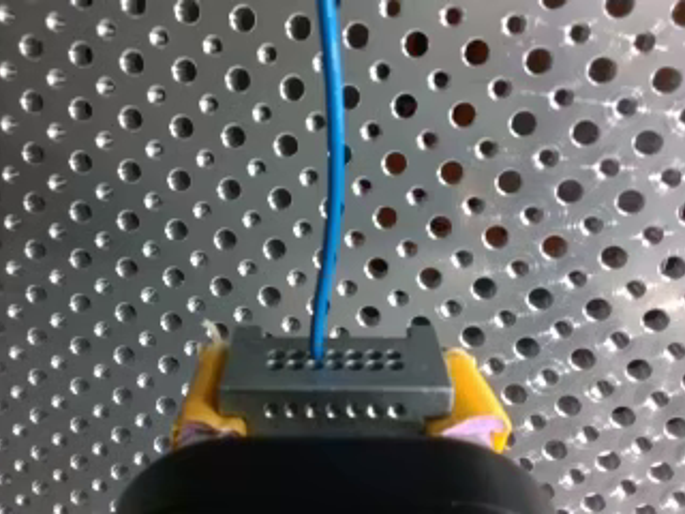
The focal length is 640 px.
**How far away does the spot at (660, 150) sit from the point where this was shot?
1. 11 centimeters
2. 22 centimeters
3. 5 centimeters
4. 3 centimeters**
2

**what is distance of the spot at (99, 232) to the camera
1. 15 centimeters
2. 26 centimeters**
2

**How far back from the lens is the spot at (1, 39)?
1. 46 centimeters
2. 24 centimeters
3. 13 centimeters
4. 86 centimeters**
2

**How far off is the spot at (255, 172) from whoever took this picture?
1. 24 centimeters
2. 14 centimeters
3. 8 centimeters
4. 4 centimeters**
1

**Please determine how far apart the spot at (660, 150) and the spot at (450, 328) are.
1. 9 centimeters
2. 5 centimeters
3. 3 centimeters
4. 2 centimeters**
1

